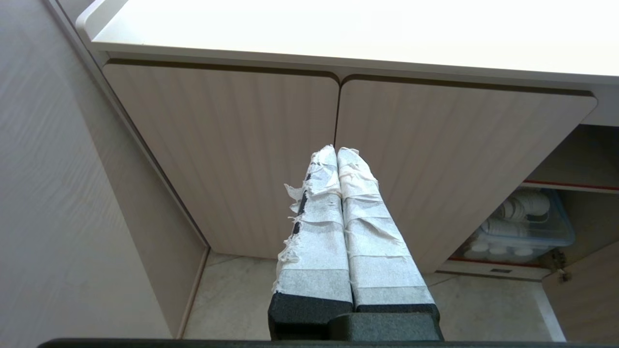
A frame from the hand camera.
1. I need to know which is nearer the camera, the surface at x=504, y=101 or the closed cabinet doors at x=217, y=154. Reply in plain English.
The surface at x=504, y=101 is closer to the camera.
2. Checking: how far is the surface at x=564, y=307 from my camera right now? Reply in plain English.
Roughly 108.2 cm.
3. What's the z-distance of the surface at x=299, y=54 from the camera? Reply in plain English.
Depth: 48.8 cm.
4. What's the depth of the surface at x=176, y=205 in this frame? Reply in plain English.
About 100.1 cm from the camera.
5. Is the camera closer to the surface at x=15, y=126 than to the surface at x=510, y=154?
yes
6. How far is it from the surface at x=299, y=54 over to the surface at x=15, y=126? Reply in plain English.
They're about 43.9 cm apart.
